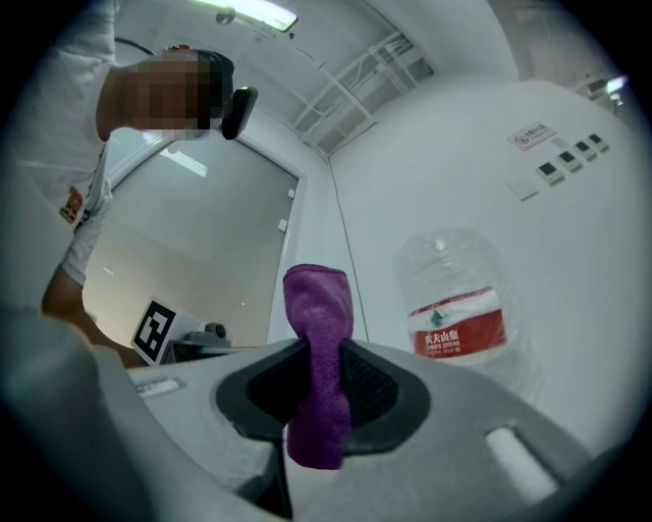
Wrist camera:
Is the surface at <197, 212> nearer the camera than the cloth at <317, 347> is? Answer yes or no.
no

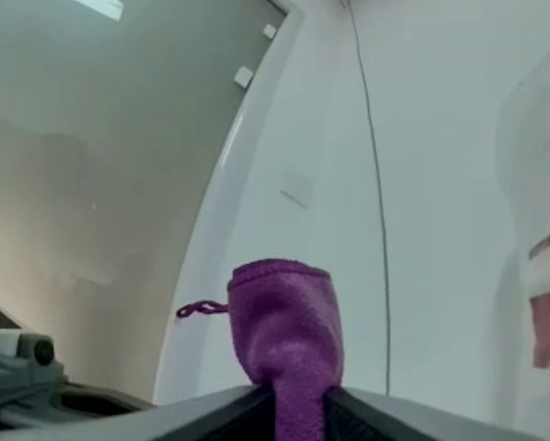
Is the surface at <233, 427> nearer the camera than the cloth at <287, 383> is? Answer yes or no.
yes

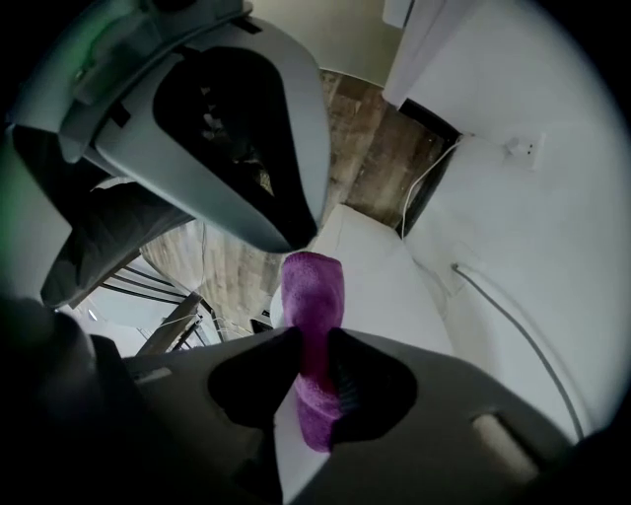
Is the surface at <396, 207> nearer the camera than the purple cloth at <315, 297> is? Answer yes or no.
no

